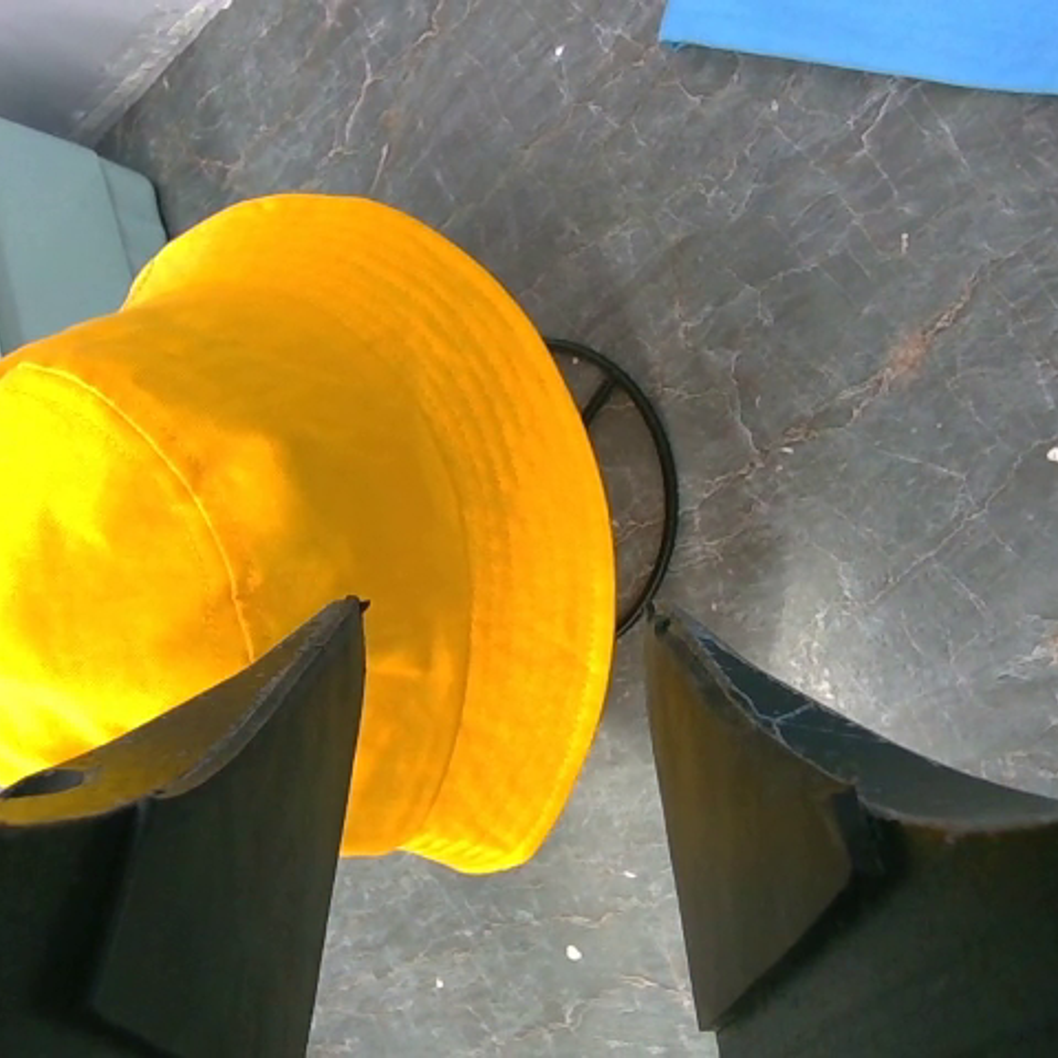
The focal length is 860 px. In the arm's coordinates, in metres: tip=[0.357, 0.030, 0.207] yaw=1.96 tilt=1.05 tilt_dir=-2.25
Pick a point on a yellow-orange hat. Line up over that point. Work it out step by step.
Yellow-orange hat: pixel (318, 413)
Where the gripper would land: (862, 569)
Error right in the image ≈ -0.086 m
Error up in the image ≈ 0.046 m
Image right, in the arm's axes = (cos(yaw), sin(yaw)) = (cos(1.96), sin(1.96)) = (-0.379, 0.925)
Image up, in the arm's axes = (-sin(yaw), cos(yaw)) = (-0.925, -0.379)
Move = error right × image right + error up × image up = -0.086 × (-0.379, 0.925) + 0.046 × (-0.925, -0.379) = (-0.010, -0.097) m
New position = tip + move = (0.357, 0.030) + (-0.010, -0.097) = (0.347, -0.067) m
Length of the move = √((-0.010)² + (-0.097)²) = 0.098 m
Lined up already (within 0.02 m)? 0.098 ≥ 0.02, so no
